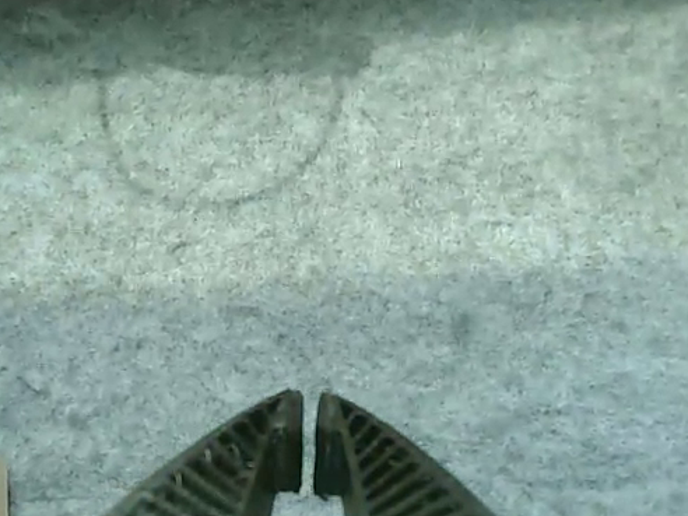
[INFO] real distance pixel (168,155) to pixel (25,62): 8 cm
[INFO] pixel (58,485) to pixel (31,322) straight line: 6 cm
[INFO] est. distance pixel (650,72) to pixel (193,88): 17 cm
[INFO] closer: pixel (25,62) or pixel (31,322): pixel (31,322)
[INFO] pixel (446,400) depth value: 19 cm
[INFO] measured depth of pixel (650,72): 24 cm
